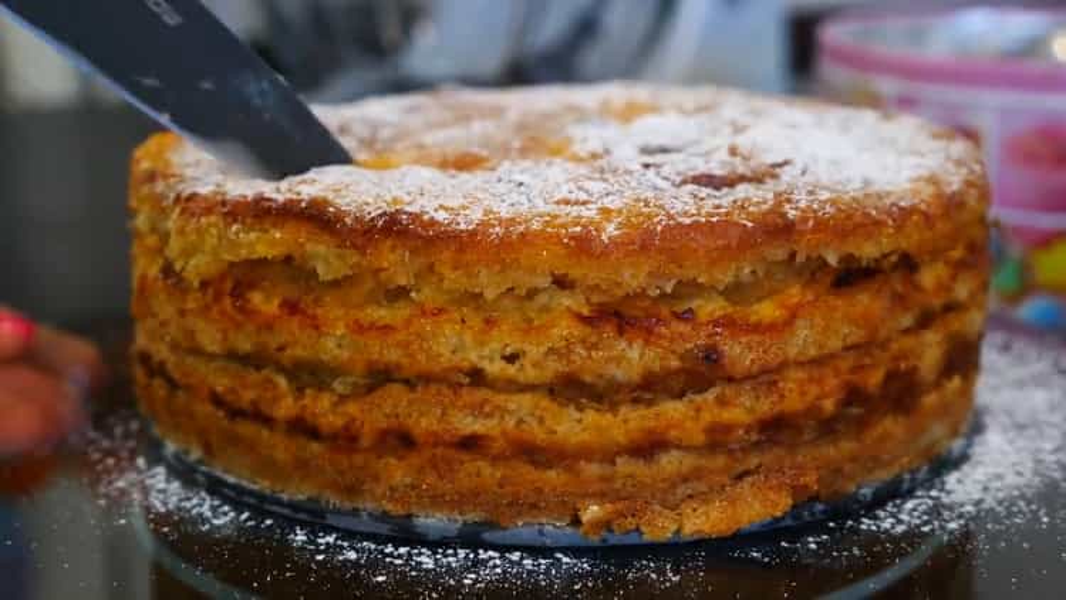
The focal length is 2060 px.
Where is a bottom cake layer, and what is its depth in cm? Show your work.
Position in the image: (569, 481)
Endpoints: (159, 430), (938, 452)
Apparent size = √((938 − 159)² + (452 − 430)²) = 779 px
True size ≈ 20.0 cm
Depth = focal length × true size / apparent size = 2060 × 20.0 / 779 = 52.9 cm
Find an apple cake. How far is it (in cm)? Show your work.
Position in the image: (572, 303)
Endpoints: (138, 317), (984, 296)
Apparent size = √((984 − 138)² + (317 − 296)²) = 846 px
True size ≈ 21.5 cm
Depth = focal length × true size / apparent size = 2060 × 21.5 / 846 = 52.4 cm
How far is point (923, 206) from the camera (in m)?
0.535
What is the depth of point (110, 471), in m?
0.570
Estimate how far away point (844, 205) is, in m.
0.522
